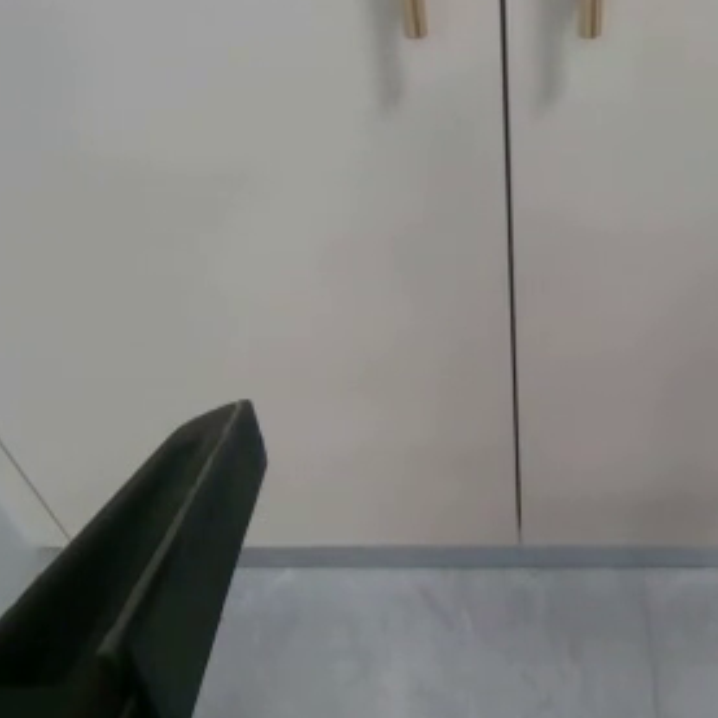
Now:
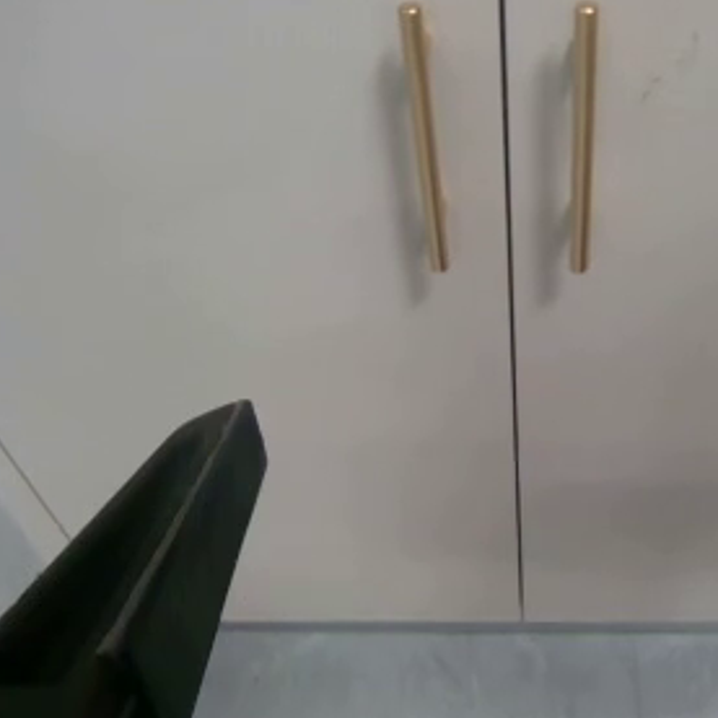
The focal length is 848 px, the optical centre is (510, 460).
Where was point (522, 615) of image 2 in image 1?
[519, 539]
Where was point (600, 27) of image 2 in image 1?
out of view
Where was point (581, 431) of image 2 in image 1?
[586, 288]
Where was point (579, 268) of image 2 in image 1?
[582, 36]
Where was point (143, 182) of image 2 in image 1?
out of view
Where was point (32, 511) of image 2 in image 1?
out of view
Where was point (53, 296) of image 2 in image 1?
out of view
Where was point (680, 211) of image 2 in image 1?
out of view
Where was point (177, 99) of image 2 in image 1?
out of view
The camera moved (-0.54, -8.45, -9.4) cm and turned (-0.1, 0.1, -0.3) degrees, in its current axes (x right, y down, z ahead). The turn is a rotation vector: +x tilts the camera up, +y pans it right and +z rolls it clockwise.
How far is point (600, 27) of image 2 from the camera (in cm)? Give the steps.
Same point in image 1: out of view, so can't triangulate
Depth by eye ≈ 38.9 cm
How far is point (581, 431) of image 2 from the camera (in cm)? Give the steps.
Same point in image 1: (586, 288)
Lens distortion: small
Corrected for the turn = (586, 288) rotated by (0.1, -0.1, 0.3) degrees = (585, 287)
Parallax in y = 287 − 431 = -144 px
Pixels from centre = 287 − 460 = -173 px
Depth = (focal length × move down − pixels from centre × move ahead) / parallax = (848 × (-8.45) − (-173) × (-9.4)) / (-144) = (-7165.6 − 1626.2) / (-144) = -8791.8 / (-144) = 61.1 cm
